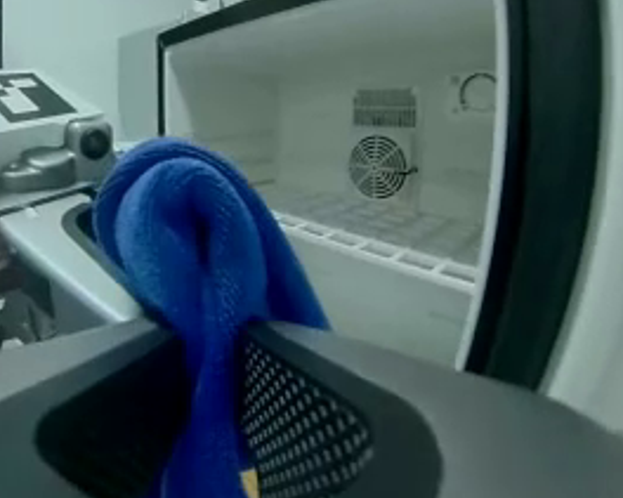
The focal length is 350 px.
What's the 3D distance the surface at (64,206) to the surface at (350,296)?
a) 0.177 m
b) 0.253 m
b
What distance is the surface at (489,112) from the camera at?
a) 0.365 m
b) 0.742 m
a
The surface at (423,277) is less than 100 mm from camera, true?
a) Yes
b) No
b
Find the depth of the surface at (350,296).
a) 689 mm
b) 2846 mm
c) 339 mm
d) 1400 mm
c
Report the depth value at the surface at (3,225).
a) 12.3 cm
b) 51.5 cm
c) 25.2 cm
a
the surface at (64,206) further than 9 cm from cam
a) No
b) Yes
b
